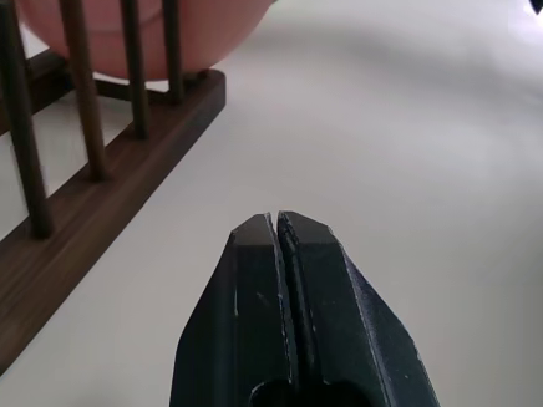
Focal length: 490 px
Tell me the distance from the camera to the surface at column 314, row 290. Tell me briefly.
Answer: It's roughly 7.1 centimeters from the lens.
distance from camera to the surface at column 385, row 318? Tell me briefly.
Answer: Somewhere near 7.1 centimeters.
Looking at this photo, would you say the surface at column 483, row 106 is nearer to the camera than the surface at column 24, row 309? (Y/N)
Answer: N
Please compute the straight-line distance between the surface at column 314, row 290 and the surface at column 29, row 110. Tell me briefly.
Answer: That's roughly 12.0 centimeters.
